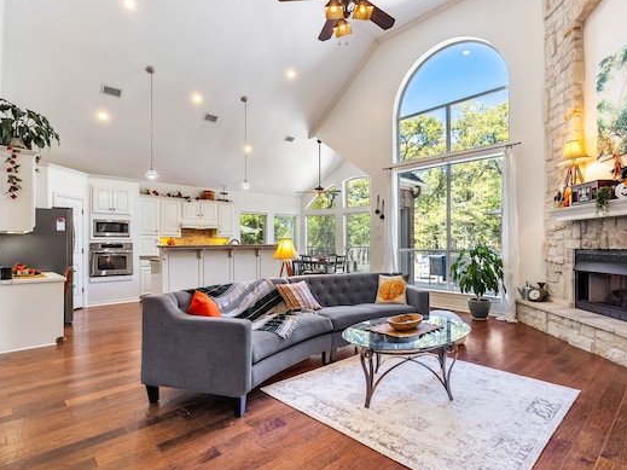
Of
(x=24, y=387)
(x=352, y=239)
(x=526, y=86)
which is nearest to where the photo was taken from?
(x=24, y=387)

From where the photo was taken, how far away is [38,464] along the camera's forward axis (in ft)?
6.16

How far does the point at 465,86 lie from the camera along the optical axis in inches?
227

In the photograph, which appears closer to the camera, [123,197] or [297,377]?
[297,377]

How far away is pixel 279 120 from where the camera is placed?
7535 millimetres

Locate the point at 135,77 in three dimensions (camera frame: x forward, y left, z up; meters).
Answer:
(5.74, 2.78, 2.47)

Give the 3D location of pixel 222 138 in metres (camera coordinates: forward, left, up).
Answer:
(7.44, 1.86, 2.00)

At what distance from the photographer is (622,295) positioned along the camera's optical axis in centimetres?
360

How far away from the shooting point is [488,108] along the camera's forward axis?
18.0 feet

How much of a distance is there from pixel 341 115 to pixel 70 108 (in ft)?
15.7

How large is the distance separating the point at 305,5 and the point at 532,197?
4.45 meters

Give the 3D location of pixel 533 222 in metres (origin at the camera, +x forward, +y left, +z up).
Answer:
(4.79, -3.10, 0.17)

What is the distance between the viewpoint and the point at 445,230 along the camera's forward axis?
6.07 meters

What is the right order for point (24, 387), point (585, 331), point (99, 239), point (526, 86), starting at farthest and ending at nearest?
1. point (99, 239)
2. point (526, 86)
3. point (585, 331)
4. point (24, 387)

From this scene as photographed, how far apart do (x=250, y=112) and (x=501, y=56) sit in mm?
4496

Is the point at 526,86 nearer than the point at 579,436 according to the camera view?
No

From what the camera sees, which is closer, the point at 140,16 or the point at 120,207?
the point at 140,16

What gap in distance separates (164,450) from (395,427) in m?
1.35

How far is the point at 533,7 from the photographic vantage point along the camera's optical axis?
4784 mm

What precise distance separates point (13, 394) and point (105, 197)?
4779mm

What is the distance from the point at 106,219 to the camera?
22.4 feet

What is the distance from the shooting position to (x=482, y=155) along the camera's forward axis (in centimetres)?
539

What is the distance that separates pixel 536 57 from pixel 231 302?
5165 mm
